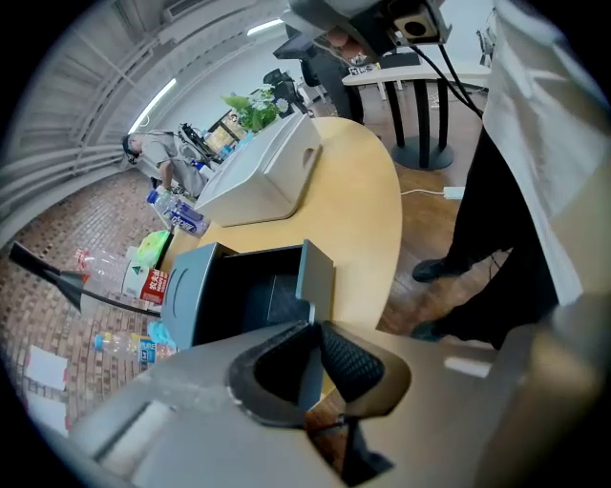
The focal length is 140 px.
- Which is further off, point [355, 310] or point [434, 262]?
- Looks like point [434, 262].
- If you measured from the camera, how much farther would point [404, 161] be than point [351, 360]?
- Around 1225 millimeters deeper.
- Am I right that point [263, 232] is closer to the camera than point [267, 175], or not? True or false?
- False.
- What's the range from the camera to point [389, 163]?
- 164 millimeters or so.
